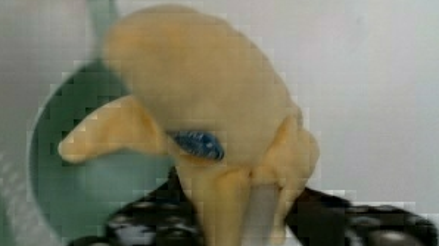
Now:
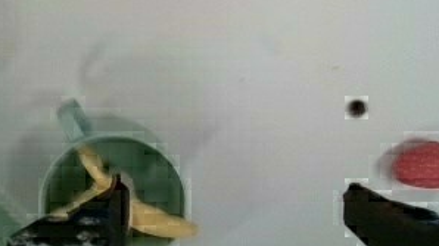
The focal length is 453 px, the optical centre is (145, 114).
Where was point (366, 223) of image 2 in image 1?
on the gripper
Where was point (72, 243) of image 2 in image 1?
on the gripper
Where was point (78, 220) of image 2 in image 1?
on the gripper
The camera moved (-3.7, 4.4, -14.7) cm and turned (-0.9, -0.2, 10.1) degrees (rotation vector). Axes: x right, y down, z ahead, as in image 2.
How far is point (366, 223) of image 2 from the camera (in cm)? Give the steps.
In image 1: it moves with the camera, so can't triangulate
Depth: about 15.0 cm
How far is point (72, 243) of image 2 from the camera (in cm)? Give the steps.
In image 1: it moves with the camera, so can't triangulate
Depth: about 10.9 cm
